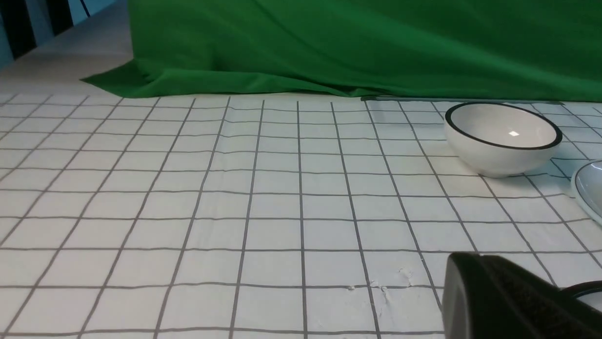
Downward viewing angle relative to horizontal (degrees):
32 deg
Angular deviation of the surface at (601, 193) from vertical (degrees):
83 deg
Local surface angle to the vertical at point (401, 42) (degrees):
11 deg
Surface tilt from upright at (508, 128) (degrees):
42 deg
